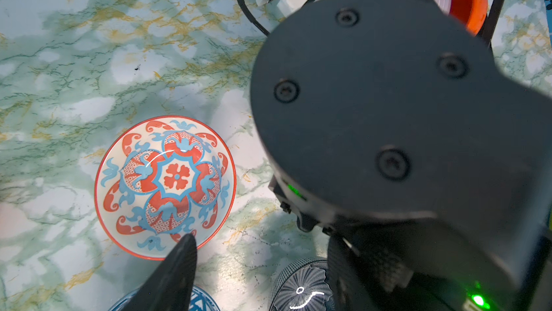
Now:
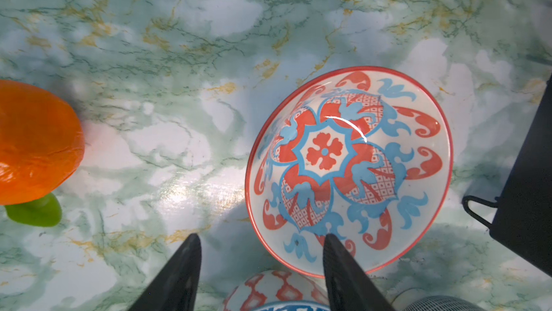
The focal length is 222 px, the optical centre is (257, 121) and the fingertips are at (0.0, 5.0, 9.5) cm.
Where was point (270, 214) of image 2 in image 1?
[128, 226]
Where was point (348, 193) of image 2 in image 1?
[200, 200]
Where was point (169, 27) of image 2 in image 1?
[50, 125]
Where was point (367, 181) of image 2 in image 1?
[210, 188]
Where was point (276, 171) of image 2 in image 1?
[139, 198]
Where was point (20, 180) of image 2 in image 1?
out of view
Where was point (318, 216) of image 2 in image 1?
[178, 222]
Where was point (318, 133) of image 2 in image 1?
[168, 165]
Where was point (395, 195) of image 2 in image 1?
[220, 189]
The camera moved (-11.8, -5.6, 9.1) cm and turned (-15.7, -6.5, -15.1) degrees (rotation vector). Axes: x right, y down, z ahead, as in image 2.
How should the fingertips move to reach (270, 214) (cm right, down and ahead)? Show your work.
Same point in image 1: (128, 226)
Lens distortion: small
With the camera's turn undone = (128, 226) rotated by (15.7, 6.5, 15.1) degrees = (154, 127)
Parallax in x = 154 - 270 = -116 px
Pixels from centre = 154 - 257 = -103 px
Depth = (focal length * move right - pixels from centre * move ahead) / parallax = (222 * (-11.8) - (-103) * 9.1) / (-116) = (-2619.6 - (-937.3)) / (-116) = -1682.3 / (-116) = 14.5 cm
Right of the camera: about 0.9 cm
Down from the camera: about 5.8 cm
Offset = (right, down, depth) - fingertips = (0.9, 5.8, 14.5) - (0.0, 5.0, 9.5) = (0.9, 0.8, 5.0) cm
Between the fingers? no
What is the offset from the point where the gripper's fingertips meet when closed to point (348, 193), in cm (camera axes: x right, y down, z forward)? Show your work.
Same point in image 1: (200, 200)
Lens distortion: small
With the camera's turn undone = (200, 200) rotated by (15.7, 6.5, 15.1) degrees = (219, 123)
Parallax in x = 219 - 348 = -129 px
Pixels from centre = 219 - 257 = -38 px
Depth = (focal length * move right - pixels from centre * move ahead) / parallax = (222 * (-11.8) - (-38) * 9.1) / (-129) = (-2619.6 - (-345.8)) / (-129) = -2273.8 / (-129) = 17.6 cm
Right of the camera: about 7.2 cm
Down from the camera: about 5.4 cm
Offset = (right, down, depth) - fingertips = (7.2, 5.4, 17.6) - (0.0, 5.0, 9.5) = (7.2, 0.4, 8.1) cm
Between the fingers? no
